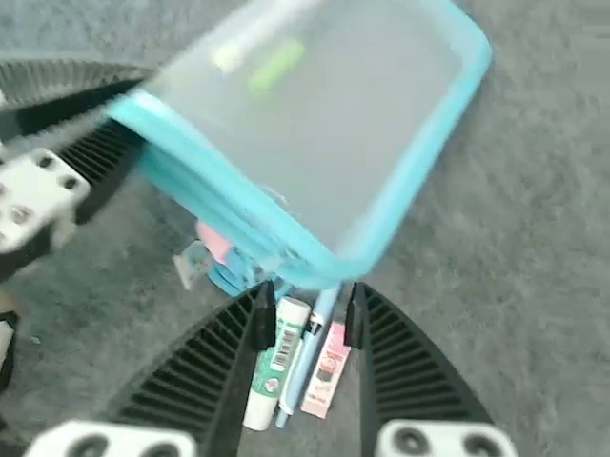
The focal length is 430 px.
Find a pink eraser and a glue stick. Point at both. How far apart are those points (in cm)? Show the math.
Pink eraser: pixel (327, 370), depth ≈ 27.4 cm
Glue stick: pixel (271, 367), depth ≈ 26.6 cm
Difference in the image plane ≈ 3.5 cm
Depth difference = 27.4 - 26.6 = 0.8 cm
Straight-line distance = √(difference in the image plane² + depth difference²) = √(3.5² + 0.8²) = 3.6 cm
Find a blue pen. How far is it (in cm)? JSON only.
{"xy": [304, 361], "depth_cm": 27.1}
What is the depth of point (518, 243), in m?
0.291
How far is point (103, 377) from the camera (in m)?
0.269
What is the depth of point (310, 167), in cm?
20.5
